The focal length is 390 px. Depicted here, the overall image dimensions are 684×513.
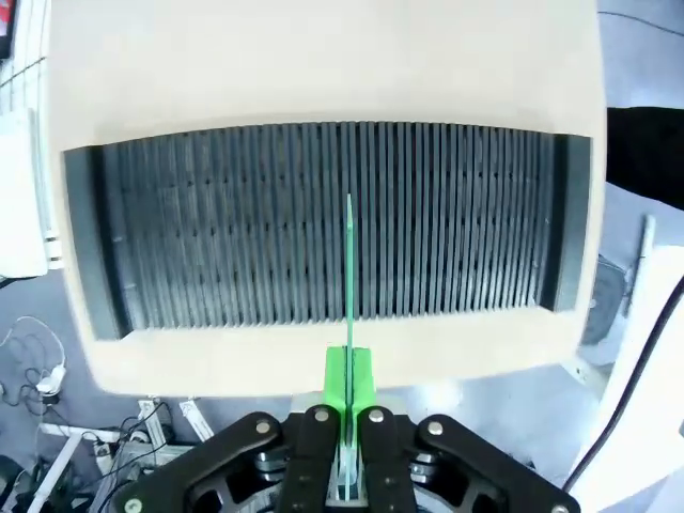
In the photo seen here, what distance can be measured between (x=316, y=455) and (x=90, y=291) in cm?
30.1

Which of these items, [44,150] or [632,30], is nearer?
[44,150]

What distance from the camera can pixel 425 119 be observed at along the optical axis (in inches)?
12.74

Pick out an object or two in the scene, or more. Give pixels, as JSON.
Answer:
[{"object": "BCB", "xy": [350, 267]}]

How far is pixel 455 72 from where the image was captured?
31.2 cm

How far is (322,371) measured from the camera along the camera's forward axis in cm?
38.9

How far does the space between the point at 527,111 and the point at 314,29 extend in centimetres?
21.9

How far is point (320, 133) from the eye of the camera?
300 millimetres

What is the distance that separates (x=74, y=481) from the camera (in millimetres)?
1469

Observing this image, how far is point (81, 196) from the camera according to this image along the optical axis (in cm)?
26.8

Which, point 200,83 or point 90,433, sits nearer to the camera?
point 200,83

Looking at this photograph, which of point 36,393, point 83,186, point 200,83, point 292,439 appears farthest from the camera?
point 36,393

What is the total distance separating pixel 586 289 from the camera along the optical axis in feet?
1.29

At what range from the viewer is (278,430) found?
10.0 centimetres

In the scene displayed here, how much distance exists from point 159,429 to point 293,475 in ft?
4.99

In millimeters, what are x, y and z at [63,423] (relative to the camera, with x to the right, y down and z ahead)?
(-1334, 753, 1374)

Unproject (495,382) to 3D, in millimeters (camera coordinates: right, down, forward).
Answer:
(677, 508, 1539)

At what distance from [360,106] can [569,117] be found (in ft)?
0.74
